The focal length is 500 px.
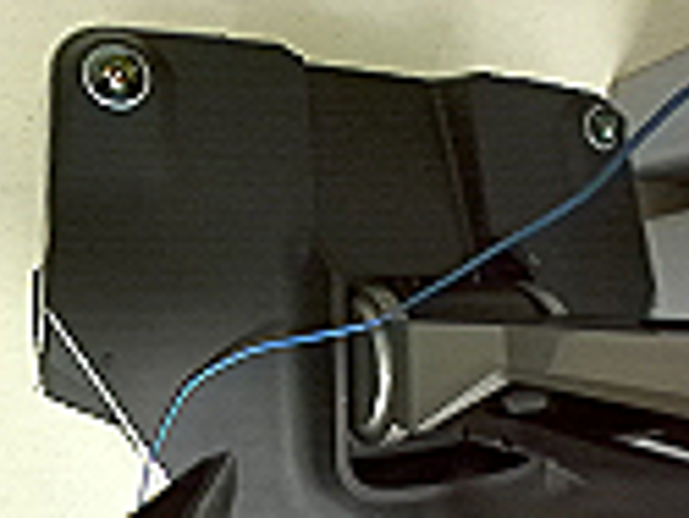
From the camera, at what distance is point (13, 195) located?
61.6 cm

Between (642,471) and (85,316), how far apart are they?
0.36 metres

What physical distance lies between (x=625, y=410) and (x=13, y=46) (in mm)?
770

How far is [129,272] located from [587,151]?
0.52 meters

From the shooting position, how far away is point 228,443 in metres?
0.38

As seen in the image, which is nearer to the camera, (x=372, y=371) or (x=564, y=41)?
(x=372, y=371)

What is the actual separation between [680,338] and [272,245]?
0.29 meters

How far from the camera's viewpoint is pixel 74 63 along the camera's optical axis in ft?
1.29

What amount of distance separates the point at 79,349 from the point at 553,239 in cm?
48.3

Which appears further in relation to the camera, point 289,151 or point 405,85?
point 405,85

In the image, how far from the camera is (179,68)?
0.43 metres

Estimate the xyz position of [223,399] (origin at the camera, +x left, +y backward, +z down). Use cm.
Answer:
(9.6, -38.9, 11.1)

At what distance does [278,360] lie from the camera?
1.331 feet

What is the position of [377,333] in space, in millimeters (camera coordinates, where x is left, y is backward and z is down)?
(-23, -368, 54)

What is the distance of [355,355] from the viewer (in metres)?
0.38

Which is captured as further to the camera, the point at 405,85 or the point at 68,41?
the point at 405,85

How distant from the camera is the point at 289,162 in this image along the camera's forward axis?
0.45m

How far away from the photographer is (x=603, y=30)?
3.433 feet

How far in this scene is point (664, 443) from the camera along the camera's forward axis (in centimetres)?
25.8

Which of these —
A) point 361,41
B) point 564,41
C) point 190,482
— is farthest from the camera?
point 564,41

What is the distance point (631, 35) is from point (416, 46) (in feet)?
1.68

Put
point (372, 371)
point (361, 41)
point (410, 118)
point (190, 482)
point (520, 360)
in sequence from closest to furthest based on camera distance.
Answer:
point (190, 482), point (520, 360), point (372, 371), point (410, 118), point (361, 41)

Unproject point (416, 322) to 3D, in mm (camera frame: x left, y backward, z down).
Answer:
(-49, -352, 44)
